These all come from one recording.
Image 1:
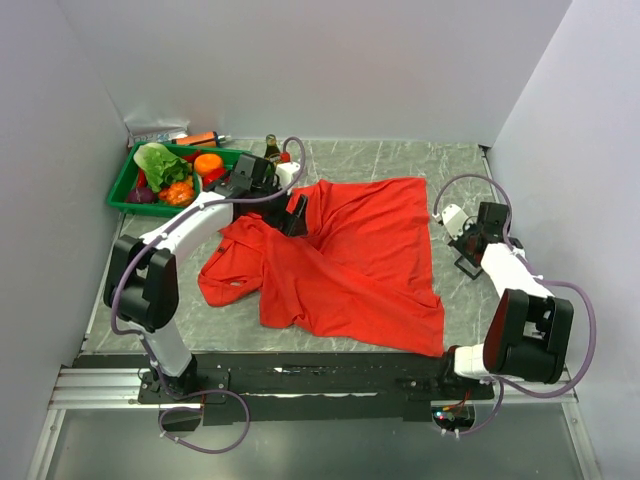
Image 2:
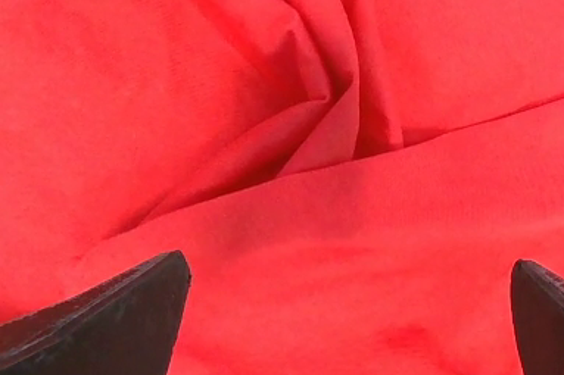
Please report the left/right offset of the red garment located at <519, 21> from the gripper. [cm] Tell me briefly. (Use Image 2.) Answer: Estimate: 7.8 centimetres to the right.
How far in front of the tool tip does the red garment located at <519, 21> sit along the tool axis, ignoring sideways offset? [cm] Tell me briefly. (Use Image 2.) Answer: 16.9 centimetres forward.
